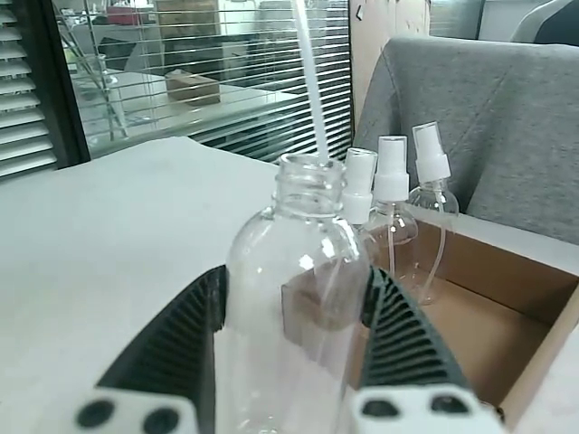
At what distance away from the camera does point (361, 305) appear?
0.412 ft

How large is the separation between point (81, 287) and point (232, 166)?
12.82 inches

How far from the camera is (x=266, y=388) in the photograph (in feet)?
0.425

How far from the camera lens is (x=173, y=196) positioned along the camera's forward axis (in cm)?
54.3

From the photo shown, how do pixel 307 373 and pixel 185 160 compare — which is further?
pixel 185 160

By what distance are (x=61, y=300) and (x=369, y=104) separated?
1.447 ft

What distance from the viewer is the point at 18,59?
57.5cm

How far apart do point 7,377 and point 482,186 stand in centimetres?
47.9

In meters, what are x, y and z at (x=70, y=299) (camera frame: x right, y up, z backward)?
(-0.196, -0.071, -0.352)

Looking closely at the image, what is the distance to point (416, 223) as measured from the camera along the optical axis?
288 mm

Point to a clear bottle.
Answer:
[294, 235]

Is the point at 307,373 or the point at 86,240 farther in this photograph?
the point at 86,240

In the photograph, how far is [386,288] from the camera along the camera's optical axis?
119 millimetres

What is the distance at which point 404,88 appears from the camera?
52.9 cm

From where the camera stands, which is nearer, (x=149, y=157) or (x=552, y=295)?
(x=552, y=295)

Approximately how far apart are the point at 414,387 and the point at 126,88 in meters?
0.809

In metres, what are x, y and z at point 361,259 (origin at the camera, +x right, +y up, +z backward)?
(0.019, -0.013, -0.122)

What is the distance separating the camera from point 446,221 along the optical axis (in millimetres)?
302
